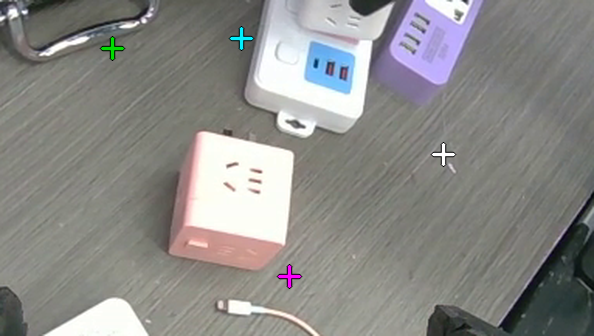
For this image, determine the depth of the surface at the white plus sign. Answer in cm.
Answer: 51.3
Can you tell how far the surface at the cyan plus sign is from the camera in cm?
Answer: 49.2
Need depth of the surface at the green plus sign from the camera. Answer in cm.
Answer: 45.3
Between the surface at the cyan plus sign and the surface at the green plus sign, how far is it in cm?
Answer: 9.3
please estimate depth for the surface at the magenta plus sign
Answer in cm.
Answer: 43.1
